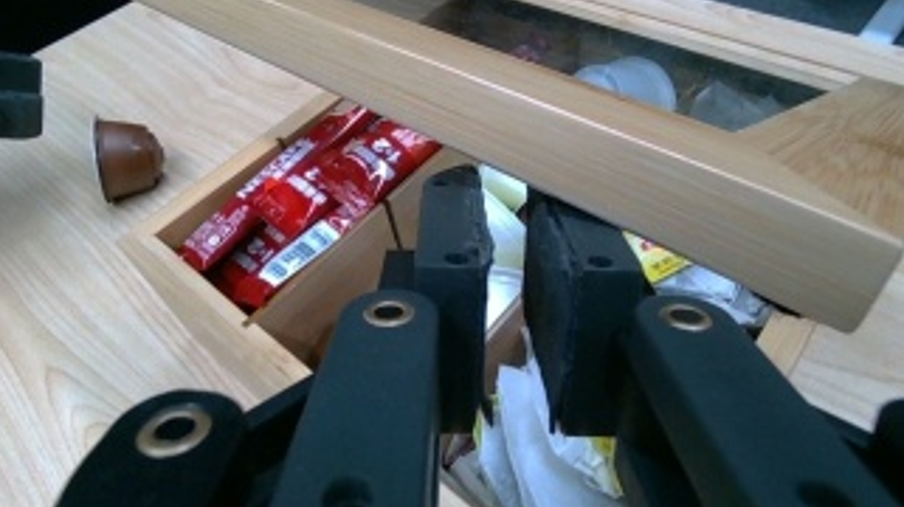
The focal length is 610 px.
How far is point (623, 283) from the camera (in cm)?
7.5
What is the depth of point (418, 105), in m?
0.099
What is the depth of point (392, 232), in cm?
25.5
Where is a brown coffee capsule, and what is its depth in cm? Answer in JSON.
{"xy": [128, 147], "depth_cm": 35.9}
